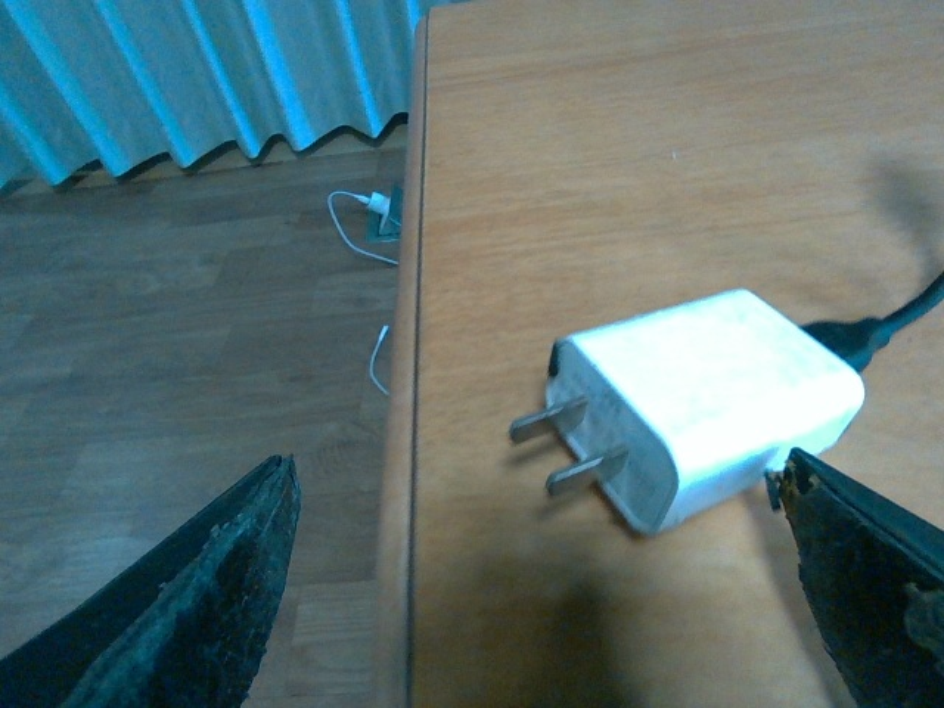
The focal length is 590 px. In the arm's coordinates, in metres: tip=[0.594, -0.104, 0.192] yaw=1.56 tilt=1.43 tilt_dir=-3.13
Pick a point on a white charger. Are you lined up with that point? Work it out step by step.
White charger: at (710, 407)
Going straight down, the gripper lands at: (527, 556)
Gap right in the picture ≈ 0.034 m
Gap up in the picture ≈ 0.008 m
Picture right, in the arm's axes = (cos(yaw), sin(yaw)) = (cos(1.56), sin(1.56)) = (0.011, 1.000)
Picture up, in the arm's axes = (-sin(yaw), cos(yaw)) = (-1.000, 0.011)
Move = gap right × picture right + gap up × picture up = 0.034 × (0.011, 1.000) + 0.008 × (-1.000, 0.011) = (-0.008, 0.034) m
New position = tip + move = (0.594, -0.104) + (-0.008, 0.034) = (0.586, -0.070) m
Distance to move = √((-0.008)² + 0.034²) = 0.035 m
Lined up (within 0.02 m)? 0.035 ≥ 0.02, so no
